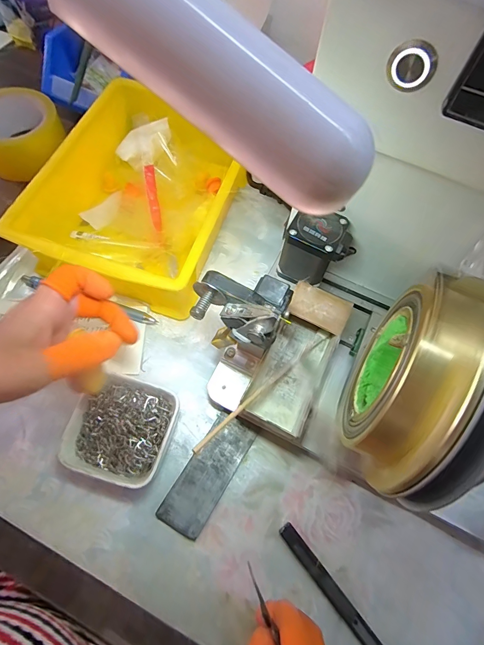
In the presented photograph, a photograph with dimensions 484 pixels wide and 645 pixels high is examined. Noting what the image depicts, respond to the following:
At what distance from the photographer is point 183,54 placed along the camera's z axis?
0.078 meters

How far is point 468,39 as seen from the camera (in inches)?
5.68

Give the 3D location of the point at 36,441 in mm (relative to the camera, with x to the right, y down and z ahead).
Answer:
(-177, 103, 303)

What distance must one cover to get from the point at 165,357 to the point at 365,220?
0.225 meters

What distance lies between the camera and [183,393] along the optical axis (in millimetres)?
329

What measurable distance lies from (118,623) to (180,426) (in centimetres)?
14.2

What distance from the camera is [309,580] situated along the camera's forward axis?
26.9 cm

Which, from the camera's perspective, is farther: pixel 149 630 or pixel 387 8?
pixel 149 630

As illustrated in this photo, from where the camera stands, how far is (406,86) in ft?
0.545

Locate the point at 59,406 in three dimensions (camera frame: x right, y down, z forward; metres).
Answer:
(-0.165, 0.076, 0.319)

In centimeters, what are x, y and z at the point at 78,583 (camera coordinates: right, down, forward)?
(-12.3, 19.6, 26.5)

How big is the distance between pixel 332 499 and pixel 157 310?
0.236m

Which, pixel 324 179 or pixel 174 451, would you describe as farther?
pixel 174 451

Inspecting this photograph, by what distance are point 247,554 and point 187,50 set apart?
0.313 meters

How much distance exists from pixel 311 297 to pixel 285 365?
0.065 m

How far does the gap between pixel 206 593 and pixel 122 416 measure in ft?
0.483

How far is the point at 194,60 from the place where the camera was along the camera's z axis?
0.078 metres

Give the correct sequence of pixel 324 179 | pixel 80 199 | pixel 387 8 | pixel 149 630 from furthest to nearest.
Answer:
pixel 80 199 > pixel 149 630 > pixel 387 8 > pixel 324 179

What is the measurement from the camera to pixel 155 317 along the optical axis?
1.179ft

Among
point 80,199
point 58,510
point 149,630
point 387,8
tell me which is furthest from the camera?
point 80,199

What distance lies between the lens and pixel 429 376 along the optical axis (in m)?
0.149

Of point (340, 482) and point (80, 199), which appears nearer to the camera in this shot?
point (340, 482)

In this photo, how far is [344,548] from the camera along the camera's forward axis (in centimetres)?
28.3
